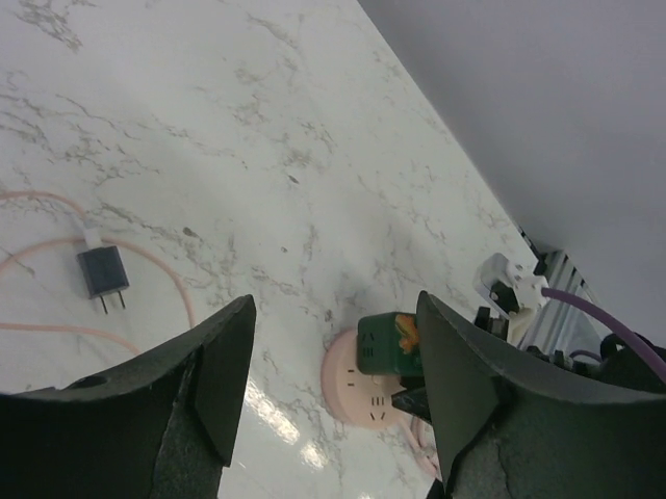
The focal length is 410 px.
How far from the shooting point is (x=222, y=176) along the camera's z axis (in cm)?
40.0

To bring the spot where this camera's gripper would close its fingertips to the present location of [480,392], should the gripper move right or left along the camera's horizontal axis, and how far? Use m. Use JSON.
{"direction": "right", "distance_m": 0.030}

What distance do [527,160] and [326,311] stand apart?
0.430 metres

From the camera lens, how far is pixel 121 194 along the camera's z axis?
13.62 inches

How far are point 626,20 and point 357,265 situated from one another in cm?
42.3

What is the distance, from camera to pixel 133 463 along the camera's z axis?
2.48 inches

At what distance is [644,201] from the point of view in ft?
1.927

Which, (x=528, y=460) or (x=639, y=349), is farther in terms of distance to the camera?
(x=639, y=349)

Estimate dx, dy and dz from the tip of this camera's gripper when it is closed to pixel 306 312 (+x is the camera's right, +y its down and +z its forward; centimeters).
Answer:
(-3.2, 4.4, 27.0)

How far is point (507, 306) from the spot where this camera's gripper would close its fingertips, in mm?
210

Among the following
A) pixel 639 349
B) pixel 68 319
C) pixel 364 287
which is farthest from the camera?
pixel 364 287

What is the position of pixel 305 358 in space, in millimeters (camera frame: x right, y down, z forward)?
(-34, 107, 408)

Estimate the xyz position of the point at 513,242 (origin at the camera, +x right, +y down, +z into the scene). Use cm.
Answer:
(27.6, -1.3, 64.5)

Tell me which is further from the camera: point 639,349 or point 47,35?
point 47,35

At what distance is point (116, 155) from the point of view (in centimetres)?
35.0

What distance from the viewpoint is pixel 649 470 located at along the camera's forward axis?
4.3cm

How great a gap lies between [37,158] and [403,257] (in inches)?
14.89

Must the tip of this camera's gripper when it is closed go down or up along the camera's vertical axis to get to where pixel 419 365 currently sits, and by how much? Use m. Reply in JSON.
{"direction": "down", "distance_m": 0.084}

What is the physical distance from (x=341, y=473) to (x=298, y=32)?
1.632ft

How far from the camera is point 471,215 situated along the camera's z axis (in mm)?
600

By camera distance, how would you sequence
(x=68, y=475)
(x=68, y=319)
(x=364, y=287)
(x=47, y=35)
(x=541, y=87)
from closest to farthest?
(x=68, y=475), (x=68, y=319), (x=47, y=35), (x=364, y=287), (x=541, y=87)

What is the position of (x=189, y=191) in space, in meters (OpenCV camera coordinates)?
(-0.139, -0.055, 0.379)

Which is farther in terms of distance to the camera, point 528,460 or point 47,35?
point 47,35

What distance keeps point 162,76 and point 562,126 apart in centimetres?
52.6

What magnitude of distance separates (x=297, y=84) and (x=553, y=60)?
13.51 inches

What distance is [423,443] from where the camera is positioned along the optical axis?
0.463 meters

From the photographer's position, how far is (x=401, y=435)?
1.482 feet
